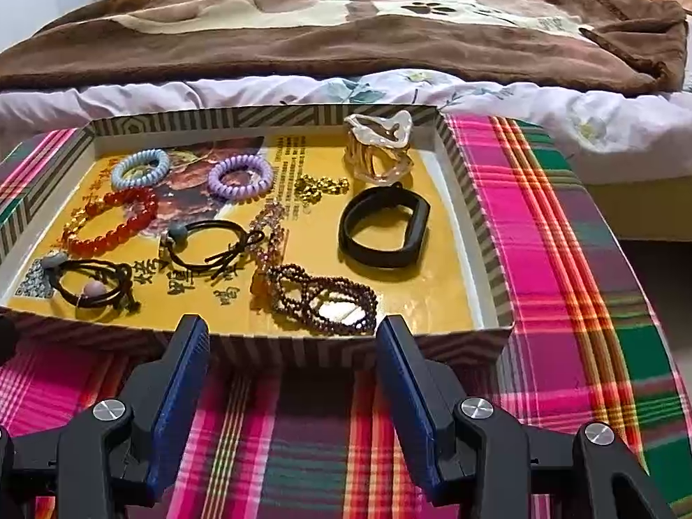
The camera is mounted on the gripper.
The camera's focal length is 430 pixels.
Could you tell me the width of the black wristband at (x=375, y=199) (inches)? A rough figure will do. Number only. 2
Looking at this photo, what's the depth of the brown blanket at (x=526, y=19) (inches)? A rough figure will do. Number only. 37
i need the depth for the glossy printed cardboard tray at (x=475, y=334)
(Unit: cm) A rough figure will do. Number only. 18
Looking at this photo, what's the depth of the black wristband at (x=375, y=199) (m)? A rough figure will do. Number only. 0.28
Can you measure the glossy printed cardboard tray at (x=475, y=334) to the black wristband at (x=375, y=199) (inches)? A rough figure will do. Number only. 5
